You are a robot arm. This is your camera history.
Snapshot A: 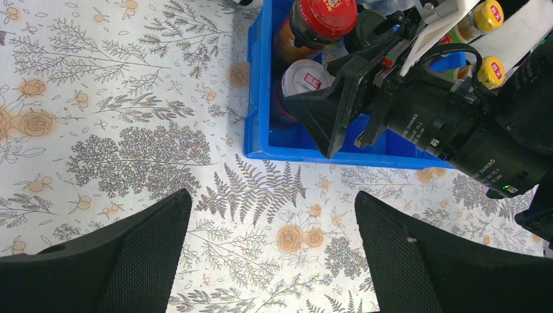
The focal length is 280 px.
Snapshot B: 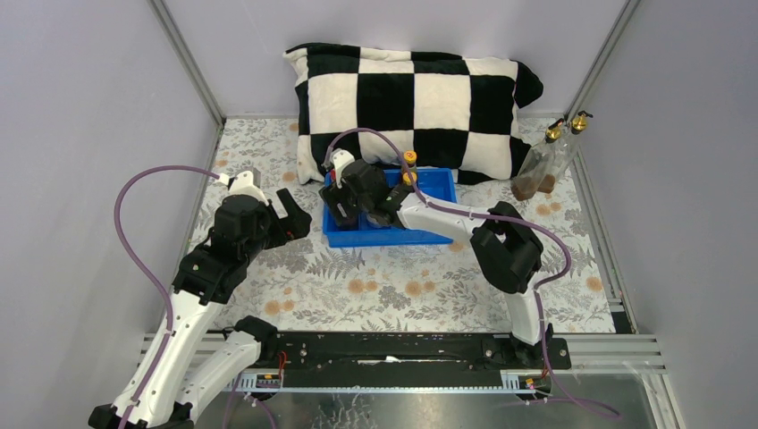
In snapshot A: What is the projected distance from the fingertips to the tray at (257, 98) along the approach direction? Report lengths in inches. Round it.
The tray at (257, 98): 7 inches.

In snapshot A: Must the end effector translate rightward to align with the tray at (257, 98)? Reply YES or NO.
NO

